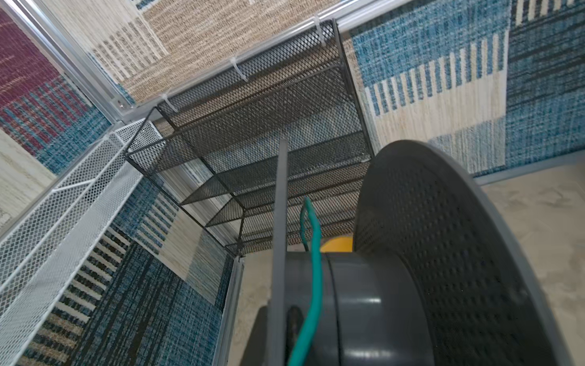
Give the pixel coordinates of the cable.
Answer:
(317, 290)

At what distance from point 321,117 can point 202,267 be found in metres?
0.414

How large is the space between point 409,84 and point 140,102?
485 millimetres

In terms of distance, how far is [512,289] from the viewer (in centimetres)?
7.3

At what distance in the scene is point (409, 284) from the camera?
0.392 feet

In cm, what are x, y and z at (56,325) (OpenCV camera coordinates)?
(-30.8, 17.3, 34.3)

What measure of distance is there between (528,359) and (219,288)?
666 mm

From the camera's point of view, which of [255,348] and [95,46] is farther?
[95,46]

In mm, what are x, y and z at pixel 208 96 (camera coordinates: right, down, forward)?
(-140, -135, 431)

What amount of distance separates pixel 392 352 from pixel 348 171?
1.495 feet

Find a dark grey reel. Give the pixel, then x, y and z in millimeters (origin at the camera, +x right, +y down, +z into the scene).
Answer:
(431, 269), at (54, 31, 108)

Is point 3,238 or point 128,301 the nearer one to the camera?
point 3,238

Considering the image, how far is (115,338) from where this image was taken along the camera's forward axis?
40.6 centimetres

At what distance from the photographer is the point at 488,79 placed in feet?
1.468

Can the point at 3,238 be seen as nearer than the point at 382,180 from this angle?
No

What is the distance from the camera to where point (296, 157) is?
0.552 m

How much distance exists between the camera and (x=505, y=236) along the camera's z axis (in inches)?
3.00

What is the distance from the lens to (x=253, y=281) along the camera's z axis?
60.9 cm

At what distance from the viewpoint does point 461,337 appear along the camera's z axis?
0.301ft
